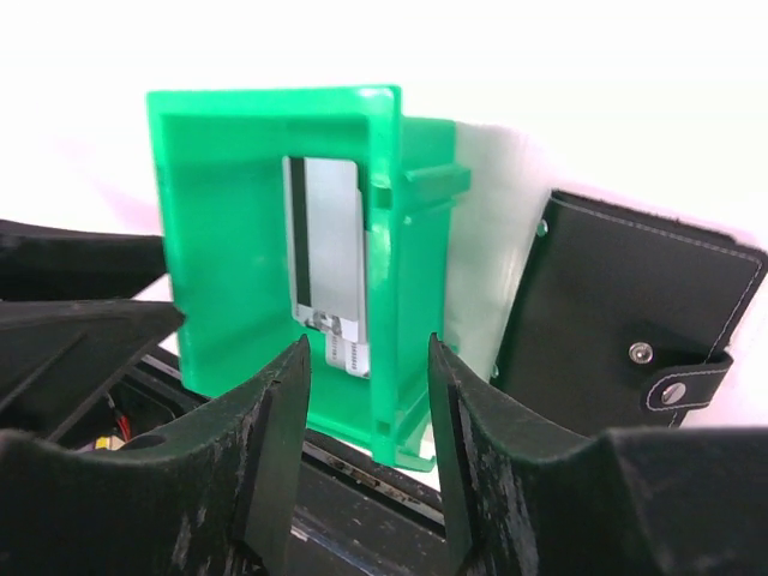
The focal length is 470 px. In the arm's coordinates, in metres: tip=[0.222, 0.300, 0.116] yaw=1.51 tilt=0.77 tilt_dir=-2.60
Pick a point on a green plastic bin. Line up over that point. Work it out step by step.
Green plastic bin: at (222, 144)
Where the gripper would land: (411, 323)
Error right in the picture ≈ -0.108 m
Error up in the picture ≈ 0.068 m
Picture right, in the arm's axes = (cos(yaw), sin(yaw)) = (cos(1.51), sin(1.51)) = (0.061, 0.998)
Picture up, in the arm's axes = (-sin(yaw), cos(yaw)) = (-0.998, 0.061)
Move = error right * picture right + error up * picture up = -0.108 * (0.061, 0.998) + 0.068 * (-0.998, 0.061) = (-0.074, -0.104) m
Goal = tip + move = (0.222, 0.300) + (-0.074, -0.104) = (0.148, 0.196) m
Length of the move = sqrt((-0.074)^2 + (-0.104)^2) = 0.128 m
Lined up to begin with (within 0.02 m)? 0.128 >= 0.02, so no
